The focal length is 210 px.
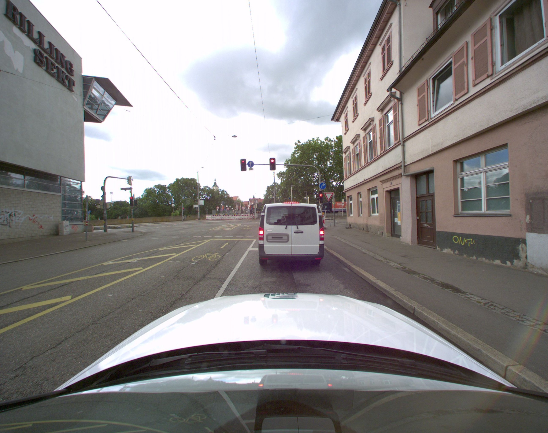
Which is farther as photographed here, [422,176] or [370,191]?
[370,191]

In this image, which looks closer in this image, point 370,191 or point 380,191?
point 380,191

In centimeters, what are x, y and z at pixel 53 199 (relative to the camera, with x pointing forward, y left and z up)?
(1614, 1767, 122)

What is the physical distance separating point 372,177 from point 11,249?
2008cm

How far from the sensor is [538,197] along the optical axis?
4603 mm

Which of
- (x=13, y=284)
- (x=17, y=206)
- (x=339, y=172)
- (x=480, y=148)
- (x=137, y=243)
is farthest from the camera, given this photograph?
(x=339, y=172)

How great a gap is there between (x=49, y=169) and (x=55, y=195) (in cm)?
280

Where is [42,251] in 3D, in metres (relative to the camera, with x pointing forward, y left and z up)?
(9.99, 11.48, -1.75)

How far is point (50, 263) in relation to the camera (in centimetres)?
706

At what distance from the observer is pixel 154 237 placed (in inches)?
569

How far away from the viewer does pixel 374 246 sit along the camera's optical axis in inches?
350

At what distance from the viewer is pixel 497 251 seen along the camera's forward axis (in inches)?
216

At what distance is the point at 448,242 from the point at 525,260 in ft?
7.24

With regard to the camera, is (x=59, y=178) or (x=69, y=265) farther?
(x=59, y=178)

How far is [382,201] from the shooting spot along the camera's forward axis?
11757 millimetres

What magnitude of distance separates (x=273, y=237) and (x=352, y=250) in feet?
12.5

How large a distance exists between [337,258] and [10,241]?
1979 cm

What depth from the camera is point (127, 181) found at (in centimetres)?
2672

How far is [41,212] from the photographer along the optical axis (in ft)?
49.5

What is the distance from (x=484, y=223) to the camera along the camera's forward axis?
19.1 feet

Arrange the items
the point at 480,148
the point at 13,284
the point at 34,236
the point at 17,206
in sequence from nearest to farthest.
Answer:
the point at 13,284, the point at 480,148, the point at 17,206, the point at 34,236

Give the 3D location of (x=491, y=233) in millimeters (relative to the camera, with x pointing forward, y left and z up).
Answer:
(5666, -5890, -497)

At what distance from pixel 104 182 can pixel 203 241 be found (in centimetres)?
1773
